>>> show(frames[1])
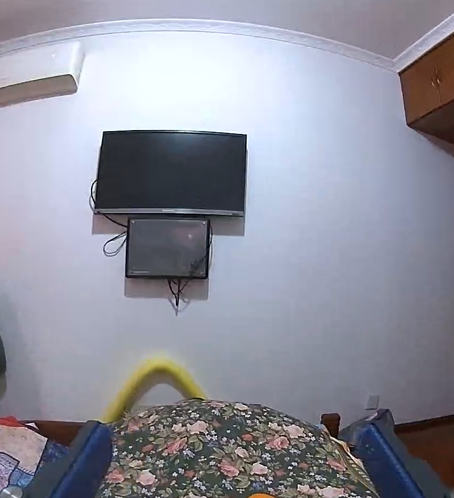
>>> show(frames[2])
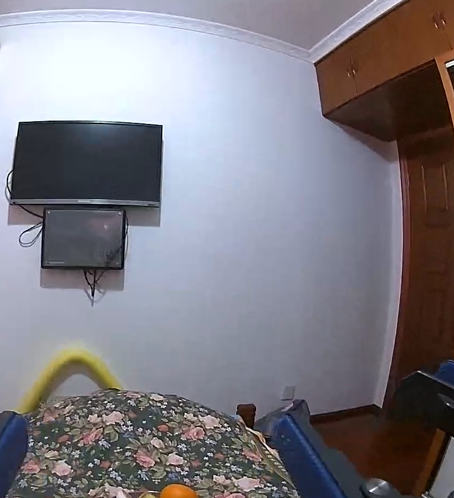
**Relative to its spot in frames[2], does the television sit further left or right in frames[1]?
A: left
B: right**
B

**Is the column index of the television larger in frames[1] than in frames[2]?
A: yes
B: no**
A

